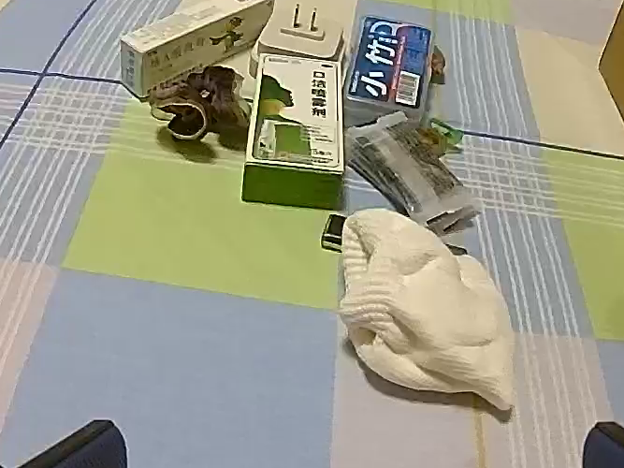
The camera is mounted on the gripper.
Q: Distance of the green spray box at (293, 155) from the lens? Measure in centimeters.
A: 38.7
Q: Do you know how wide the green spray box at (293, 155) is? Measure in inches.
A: 2.1
